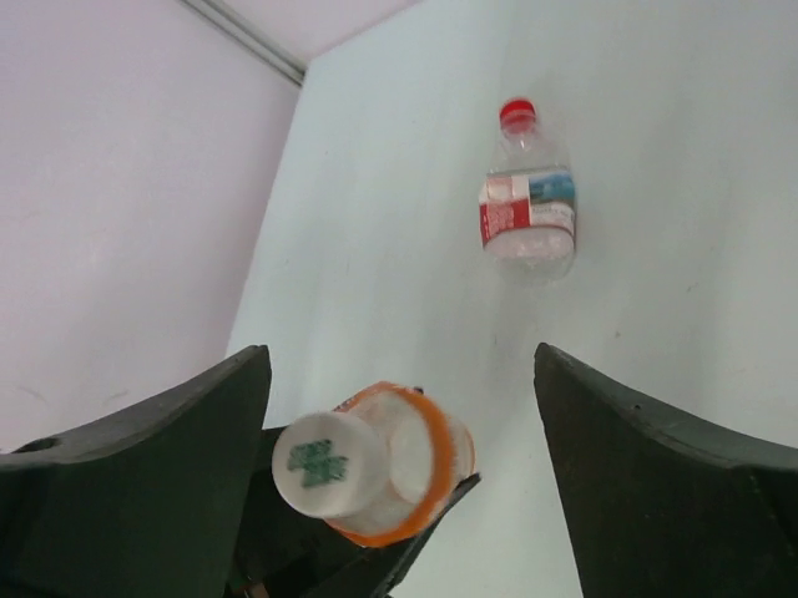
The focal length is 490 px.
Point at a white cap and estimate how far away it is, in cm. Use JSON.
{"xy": [331, 464], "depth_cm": 14.7}
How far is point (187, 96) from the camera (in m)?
0.764
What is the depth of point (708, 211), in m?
0.341
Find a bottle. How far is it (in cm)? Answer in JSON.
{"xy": [372, 466], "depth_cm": 15.0}
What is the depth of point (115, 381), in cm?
69.3
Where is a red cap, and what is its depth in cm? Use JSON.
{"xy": [516, 117], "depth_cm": 44.4}
